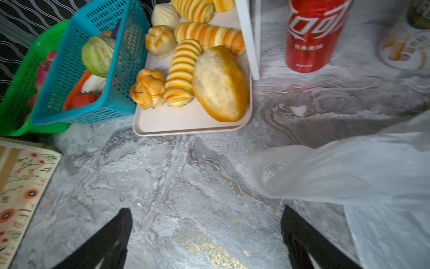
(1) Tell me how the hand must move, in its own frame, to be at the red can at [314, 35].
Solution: right by 0.133 m, up by 0.102 m, forward by 0.147 m
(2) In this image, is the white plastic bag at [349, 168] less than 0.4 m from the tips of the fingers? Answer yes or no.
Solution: yes
